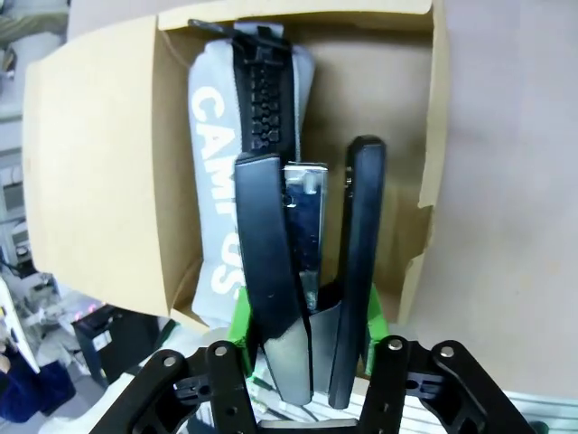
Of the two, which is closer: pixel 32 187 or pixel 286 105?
pixel 286 105

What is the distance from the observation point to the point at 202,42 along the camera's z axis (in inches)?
8.44

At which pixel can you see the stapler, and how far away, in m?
[272, 254], 0.117 m

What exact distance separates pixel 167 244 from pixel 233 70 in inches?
5.52

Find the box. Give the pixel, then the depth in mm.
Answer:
(361, 90), 224 mm

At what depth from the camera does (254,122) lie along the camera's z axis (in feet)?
0.554

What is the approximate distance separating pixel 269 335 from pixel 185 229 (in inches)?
6.11

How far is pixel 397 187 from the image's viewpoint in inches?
9.18

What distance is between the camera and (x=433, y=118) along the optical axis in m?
0.140

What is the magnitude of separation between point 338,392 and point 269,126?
0.448 ft

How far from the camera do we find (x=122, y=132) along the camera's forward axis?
221 millimetres

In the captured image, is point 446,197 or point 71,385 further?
point 71,385

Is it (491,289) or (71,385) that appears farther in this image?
(71,385)

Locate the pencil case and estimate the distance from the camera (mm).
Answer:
(212, 163), 211 mm

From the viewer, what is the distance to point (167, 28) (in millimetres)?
188

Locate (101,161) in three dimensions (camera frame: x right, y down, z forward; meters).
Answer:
(-0.152, -0.050, 0.234)

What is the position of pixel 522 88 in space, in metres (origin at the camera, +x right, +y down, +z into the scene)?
(0.161, -0.093, 0.173)

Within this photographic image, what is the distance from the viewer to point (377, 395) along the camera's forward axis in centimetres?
8.3

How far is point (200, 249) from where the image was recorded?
0.272 m

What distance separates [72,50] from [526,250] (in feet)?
1.346
